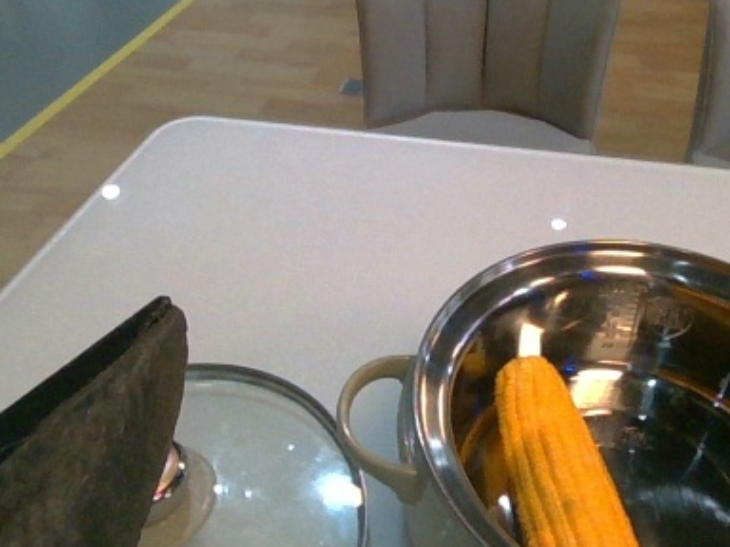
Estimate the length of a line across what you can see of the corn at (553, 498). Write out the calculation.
True span ≈ 4.6 cm
Opposite edges: (518, 513), (609, 475)
Apparent span = √((609 − 518)² + (513 − 475)²) = 99 px
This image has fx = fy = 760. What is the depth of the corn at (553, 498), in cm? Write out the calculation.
Distance = focal length × true span / apparent span = 760 × 4.6 / 99 = 35.3 cm
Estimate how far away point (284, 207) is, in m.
0.741
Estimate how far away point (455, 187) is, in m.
0.773
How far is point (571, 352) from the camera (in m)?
0.448
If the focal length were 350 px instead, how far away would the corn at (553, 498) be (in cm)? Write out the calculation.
Distance = focal length × true span / apparent span = 350 × 4.6 / 99 = 16.3 cm
